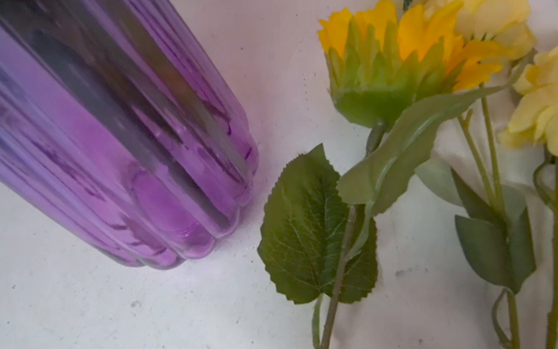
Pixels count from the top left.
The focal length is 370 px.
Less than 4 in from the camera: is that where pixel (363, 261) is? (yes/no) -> No.
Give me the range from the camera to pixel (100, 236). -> Around 6.4 in.
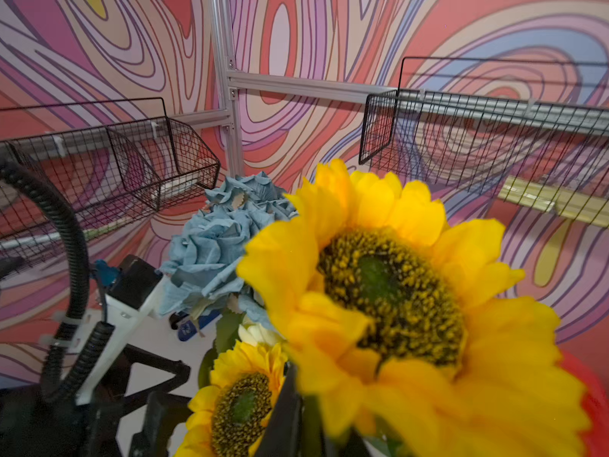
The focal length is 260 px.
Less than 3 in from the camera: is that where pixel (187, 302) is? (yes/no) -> No.
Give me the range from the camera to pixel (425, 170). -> Around 20.0 in.
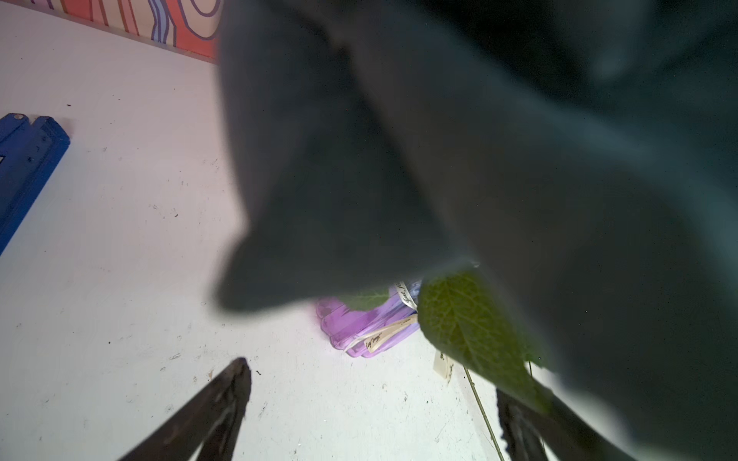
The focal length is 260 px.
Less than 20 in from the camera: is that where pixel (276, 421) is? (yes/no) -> Yes.
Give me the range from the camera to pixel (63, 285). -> Around 9.0 in.
